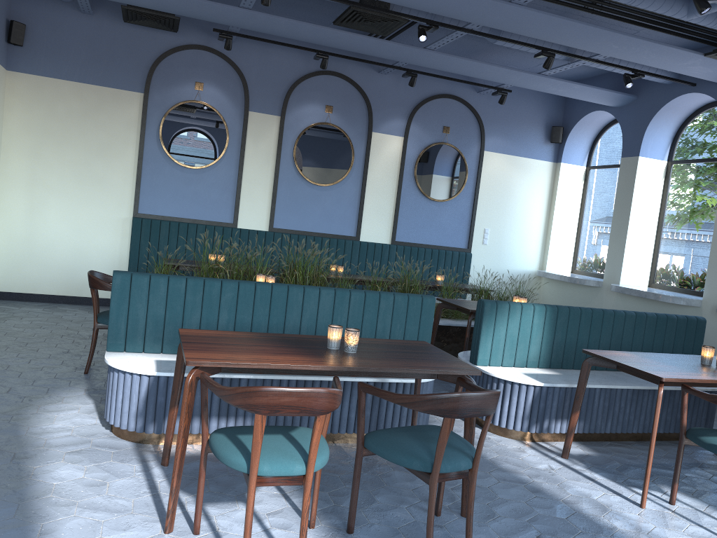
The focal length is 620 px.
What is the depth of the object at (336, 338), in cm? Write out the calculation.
Endpoints: (336, 324), (333, 349)
True size ≈ 13.3 cm
Size in pixels = √((336 − 333)² + (349 − 324)²) = 25 px
Distance = focal length × true size ÷ size in pixels = 620 × 13.3 ÷ 25 = 329.8 cm
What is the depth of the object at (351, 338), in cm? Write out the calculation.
Endpoints: (353, 328), (350, 353)
True size ≈ 13.0 cm
Size in pixels = √((353 − 350)² + (353 − 328)²) = 25 px
Distance = focal length × true size ÷ size in pixels = 620 × 13.0 ÷ 25 = 322.4 cm
